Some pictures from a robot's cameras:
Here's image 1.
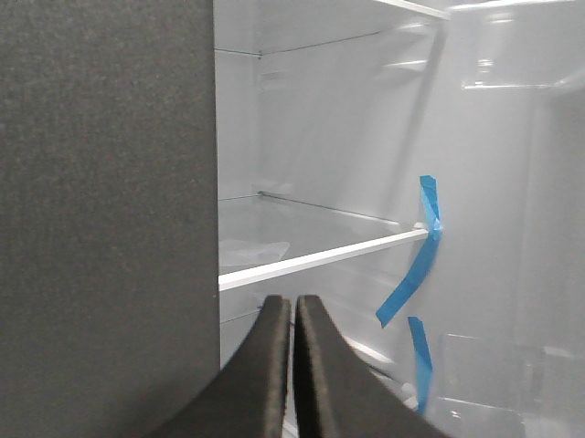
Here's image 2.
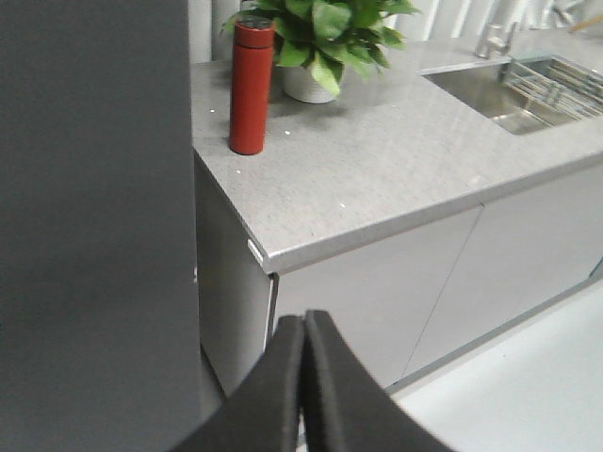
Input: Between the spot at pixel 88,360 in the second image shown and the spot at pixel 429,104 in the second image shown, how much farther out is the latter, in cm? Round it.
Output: Roughly 59 centimeters.
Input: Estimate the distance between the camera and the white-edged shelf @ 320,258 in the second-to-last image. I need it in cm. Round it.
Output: Maybe 39 centimeters.
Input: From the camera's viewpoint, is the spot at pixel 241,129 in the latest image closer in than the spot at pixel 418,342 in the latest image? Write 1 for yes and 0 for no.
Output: 1
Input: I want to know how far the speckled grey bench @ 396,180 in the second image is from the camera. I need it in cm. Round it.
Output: Close to 86 centimeters.
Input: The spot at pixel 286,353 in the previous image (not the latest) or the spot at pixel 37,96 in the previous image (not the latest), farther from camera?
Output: The spot at pixel 37,96 in the previous image (not the latest) is more distant.
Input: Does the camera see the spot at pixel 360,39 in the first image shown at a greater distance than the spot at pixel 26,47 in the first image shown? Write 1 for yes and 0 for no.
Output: 1
